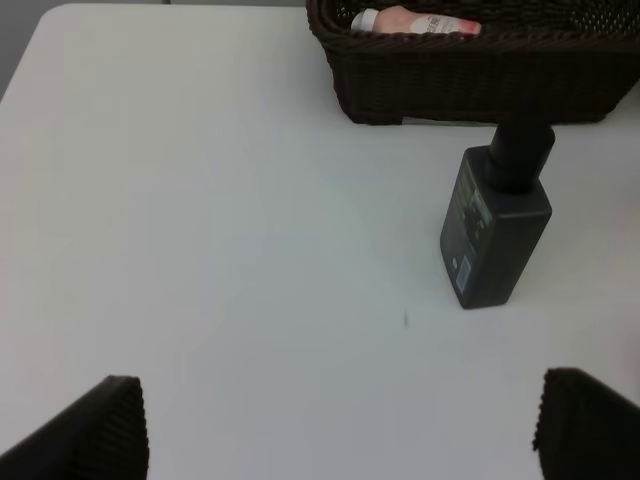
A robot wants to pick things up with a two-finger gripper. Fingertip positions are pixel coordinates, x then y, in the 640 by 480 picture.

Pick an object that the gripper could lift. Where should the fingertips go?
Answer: [[458, 137], [564, 206]]

